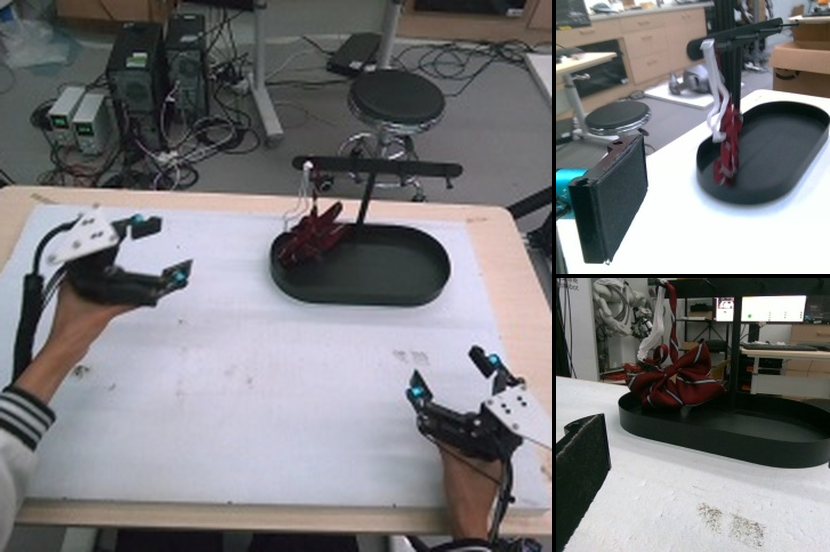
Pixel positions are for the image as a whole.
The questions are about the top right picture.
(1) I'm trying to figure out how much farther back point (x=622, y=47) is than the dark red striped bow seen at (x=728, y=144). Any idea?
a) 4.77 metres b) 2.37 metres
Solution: b
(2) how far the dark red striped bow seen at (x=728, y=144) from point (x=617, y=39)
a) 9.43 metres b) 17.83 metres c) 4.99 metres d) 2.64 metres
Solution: d
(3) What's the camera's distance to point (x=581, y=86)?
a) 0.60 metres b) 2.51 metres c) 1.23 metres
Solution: b
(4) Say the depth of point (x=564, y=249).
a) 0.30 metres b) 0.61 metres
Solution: a
